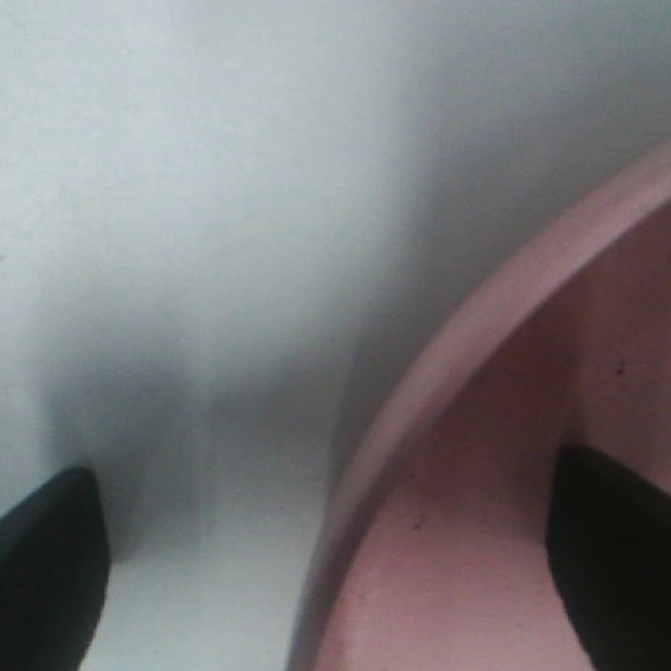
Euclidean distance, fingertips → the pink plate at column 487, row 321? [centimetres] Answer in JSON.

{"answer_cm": 4.2}

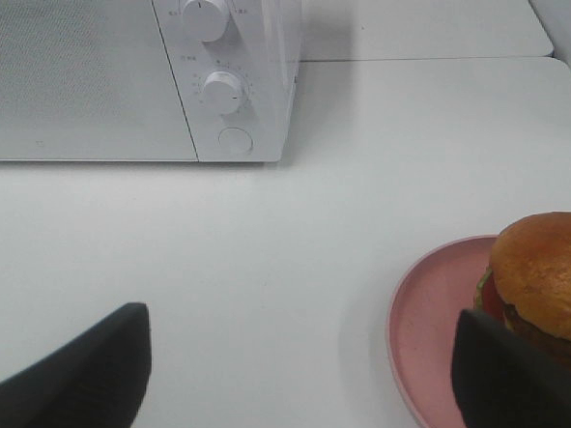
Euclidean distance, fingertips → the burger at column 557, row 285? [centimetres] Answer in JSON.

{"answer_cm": 19.9}

